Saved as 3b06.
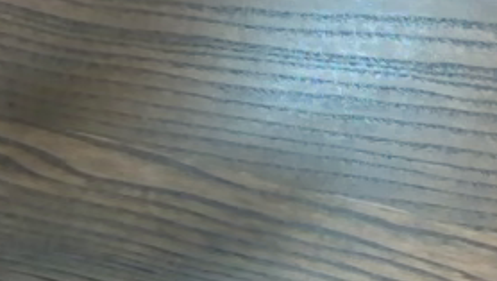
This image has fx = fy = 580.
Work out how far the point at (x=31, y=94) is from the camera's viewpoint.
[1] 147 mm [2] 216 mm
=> 2
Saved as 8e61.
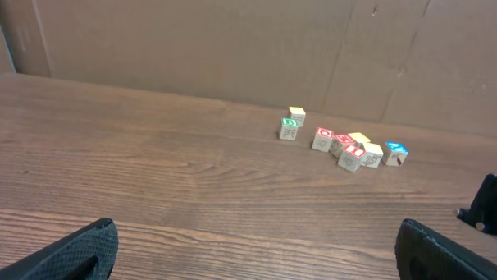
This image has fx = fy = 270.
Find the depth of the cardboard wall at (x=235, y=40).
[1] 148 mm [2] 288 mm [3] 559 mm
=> 3
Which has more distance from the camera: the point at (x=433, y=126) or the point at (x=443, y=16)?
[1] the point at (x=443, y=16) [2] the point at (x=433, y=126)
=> 2
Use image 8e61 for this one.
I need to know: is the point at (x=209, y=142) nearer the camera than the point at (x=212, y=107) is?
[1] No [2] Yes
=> 2
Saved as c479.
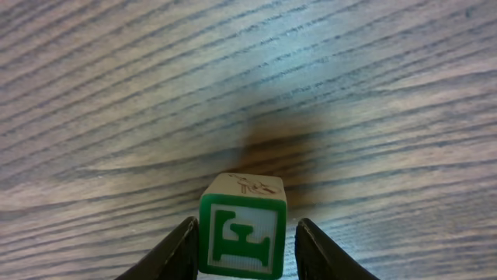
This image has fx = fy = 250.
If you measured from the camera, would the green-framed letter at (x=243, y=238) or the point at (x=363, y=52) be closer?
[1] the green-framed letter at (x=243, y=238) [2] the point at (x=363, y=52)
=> 1
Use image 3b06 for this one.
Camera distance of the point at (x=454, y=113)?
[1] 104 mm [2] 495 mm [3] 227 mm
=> 3
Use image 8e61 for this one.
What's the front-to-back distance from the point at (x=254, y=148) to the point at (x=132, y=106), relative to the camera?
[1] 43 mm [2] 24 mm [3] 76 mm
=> 3
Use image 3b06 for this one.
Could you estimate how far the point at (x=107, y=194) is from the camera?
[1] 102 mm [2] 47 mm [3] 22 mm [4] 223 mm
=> 4
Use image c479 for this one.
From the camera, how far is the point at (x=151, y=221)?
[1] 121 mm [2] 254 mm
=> 1
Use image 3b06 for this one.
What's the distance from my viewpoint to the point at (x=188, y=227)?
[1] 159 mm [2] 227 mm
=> 2
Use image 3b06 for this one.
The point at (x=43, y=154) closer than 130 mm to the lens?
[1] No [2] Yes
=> 1
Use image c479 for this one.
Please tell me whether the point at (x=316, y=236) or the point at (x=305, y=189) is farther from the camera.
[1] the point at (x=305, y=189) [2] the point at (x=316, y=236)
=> 1
